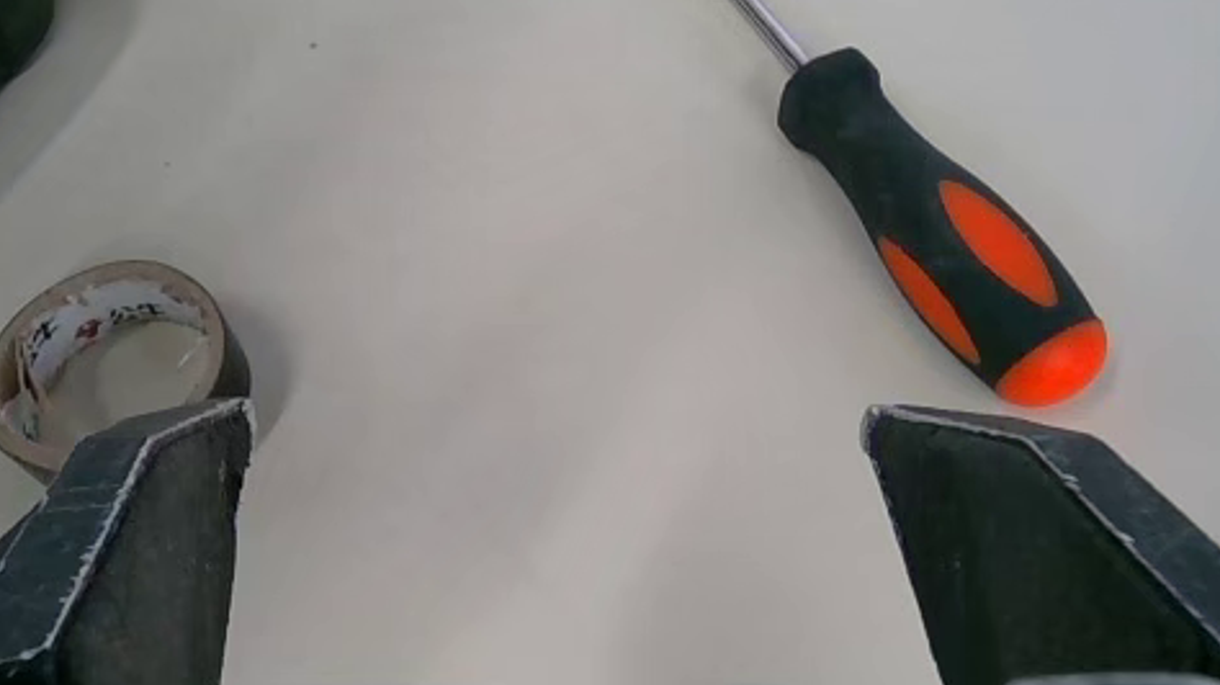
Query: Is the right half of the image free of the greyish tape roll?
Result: yes
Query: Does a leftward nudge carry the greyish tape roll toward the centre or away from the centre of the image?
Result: away from the centre
